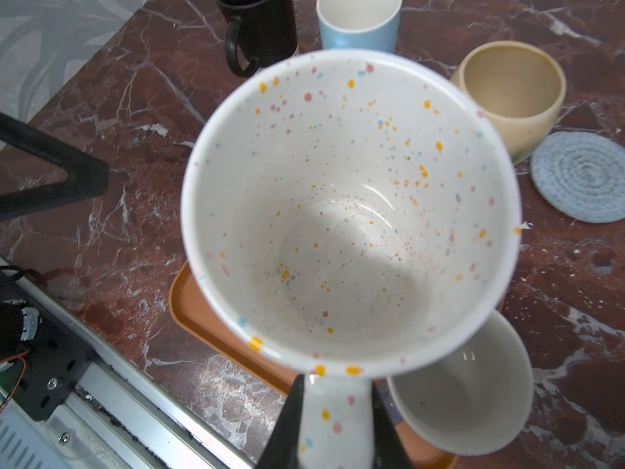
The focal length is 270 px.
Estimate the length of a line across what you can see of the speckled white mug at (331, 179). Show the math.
Real size ≈ 8.9 cm
Edges: (268, 68), (434, 360)
Size in pixels = √((434 − 268)² + (360 − 68)²) = 336 px
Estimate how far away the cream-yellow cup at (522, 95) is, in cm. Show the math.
Real size ≈ 9.5 cm
Edges: (483, 44), (549, 130)
Size in pixels = √((549 − 483)² + (130 − 44)²) = 108 px
Depth = focal length × real size / size in pixels = 270 × 9.5 / 108 = 23.8 cm
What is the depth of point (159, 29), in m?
0.462
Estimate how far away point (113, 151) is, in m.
0.380
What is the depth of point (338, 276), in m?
0.138
